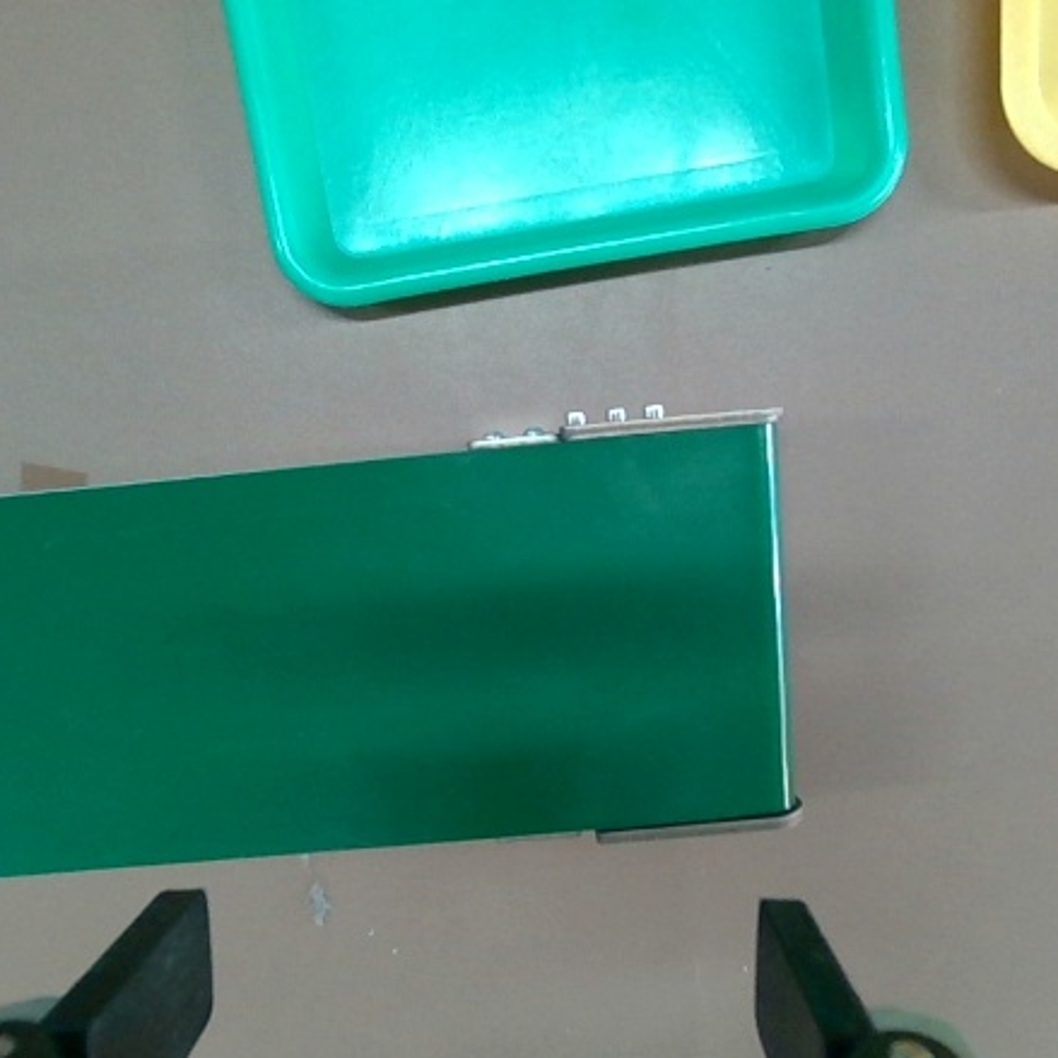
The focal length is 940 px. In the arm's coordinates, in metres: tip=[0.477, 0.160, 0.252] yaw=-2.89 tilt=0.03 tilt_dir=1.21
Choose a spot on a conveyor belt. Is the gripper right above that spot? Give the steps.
Conveyor belt: at (261, 678)
Where the gripper would land: (527, 671)
Offset right in the image ≈ -0.100 m
Offset up in the image ≈ -0.001 m
Image right, in the arm's axes = (cos(yaw), sin(yaw)) = (cos(-2.89), sin(-2.89)) = (-0.969, -0.249)
Image up, in the arm's axes = (-sin(yaw), cos(yaw)) = (0.249, -0.969)
Move = offset right × image right + offset up × image up = -0.100 × (-0.969, -0.249) + (-0.001) × (0.249, -0.969) = (0.097, 0.026) m
New position = tip + move = (0.477, 0.160) + (0.097, 0.026) = (0.574, 0.186) m
Length of the move = √(0.097² + 0.026²) = 0.100 m
Lined up (within 0.02 m)? 0.100 ≥ 0.02, so no
